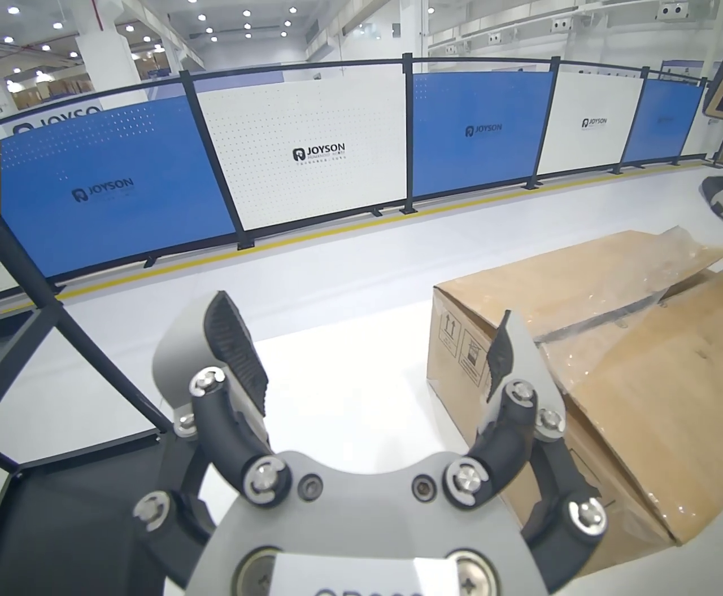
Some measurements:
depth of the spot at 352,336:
1.5 feet
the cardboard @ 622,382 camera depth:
0.5 feet
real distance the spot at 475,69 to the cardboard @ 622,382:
9.4 feet
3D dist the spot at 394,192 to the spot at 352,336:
7.4 feet
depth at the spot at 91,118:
4.8 feet
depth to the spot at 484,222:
7.3 feet
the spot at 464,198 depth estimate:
8.9 feet
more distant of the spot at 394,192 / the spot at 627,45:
the spot at 627,45
